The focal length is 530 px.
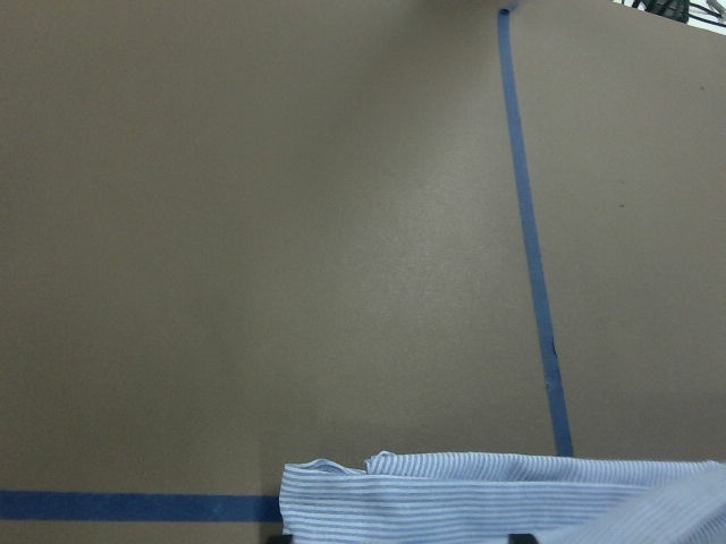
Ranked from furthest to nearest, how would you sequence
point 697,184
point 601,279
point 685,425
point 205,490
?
point 697,184 → point 601,279 → point 685,425 → point 205,490

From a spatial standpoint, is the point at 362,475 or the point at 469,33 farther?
the point at 469,33

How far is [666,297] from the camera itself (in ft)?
1.06

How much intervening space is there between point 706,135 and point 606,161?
0.368 ft

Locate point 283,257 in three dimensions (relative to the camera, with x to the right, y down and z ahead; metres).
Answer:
(-0.040, -0.009, 0.265)

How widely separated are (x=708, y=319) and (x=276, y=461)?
0.28 metres

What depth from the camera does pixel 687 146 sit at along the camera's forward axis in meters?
0.40

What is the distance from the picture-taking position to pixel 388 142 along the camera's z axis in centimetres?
31.5

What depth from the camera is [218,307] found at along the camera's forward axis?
0.24 m

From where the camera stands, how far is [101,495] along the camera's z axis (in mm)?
201

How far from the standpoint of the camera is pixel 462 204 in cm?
31.1

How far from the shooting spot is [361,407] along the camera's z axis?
0.24 m

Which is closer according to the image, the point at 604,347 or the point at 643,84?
the point at 604,347

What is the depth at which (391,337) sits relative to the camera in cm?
26.0

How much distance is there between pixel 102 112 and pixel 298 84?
10.9 centimetres

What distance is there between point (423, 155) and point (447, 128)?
30 millimetres

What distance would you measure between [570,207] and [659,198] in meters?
0.08

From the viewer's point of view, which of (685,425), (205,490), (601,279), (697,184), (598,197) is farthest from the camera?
(697,184)

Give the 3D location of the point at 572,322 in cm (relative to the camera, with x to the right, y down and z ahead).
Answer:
(11.6, 2.6, 29.4)

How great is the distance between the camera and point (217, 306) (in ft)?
0.80

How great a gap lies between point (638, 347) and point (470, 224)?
0.12m

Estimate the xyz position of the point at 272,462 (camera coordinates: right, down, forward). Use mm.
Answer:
(-38, 79, 222)

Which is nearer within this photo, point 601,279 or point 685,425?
point 685,425
